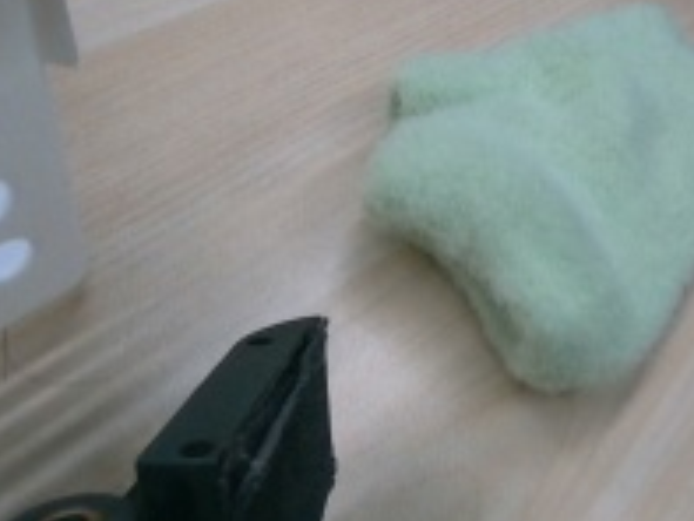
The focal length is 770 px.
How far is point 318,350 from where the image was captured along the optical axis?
3.81 inches

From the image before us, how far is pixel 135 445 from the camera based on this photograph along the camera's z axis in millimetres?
138

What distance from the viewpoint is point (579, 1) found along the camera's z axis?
0.23 m

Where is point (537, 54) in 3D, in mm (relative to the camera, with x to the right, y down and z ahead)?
(45, -49, 181)

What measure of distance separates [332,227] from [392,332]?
0.03 m

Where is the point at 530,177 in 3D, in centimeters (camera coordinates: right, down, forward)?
(3.6, -1.6, 14.6)

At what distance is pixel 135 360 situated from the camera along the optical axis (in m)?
0.15

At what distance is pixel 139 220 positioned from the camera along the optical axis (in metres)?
0.16

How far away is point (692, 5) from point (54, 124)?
0.20 m

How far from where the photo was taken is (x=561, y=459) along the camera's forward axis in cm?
14.6

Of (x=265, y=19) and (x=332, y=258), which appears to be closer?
(x=332, y=258)

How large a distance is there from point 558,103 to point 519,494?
8.9 cm

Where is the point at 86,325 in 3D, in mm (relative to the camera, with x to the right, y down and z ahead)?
(-47, 12, 149)

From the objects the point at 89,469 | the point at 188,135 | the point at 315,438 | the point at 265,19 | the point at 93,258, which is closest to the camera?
the point at 315,438

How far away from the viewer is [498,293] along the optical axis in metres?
0.14

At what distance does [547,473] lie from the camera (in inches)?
5.65

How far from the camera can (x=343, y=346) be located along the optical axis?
15.3cm

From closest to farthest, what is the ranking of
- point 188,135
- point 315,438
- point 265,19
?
point 315,438 < point 188,135 < point 265,19

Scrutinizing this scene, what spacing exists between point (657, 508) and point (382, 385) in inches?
2.39

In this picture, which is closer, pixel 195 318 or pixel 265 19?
pixel 195 318

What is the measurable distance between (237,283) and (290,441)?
77 mm

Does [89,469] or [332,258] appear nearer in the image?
[89,469]
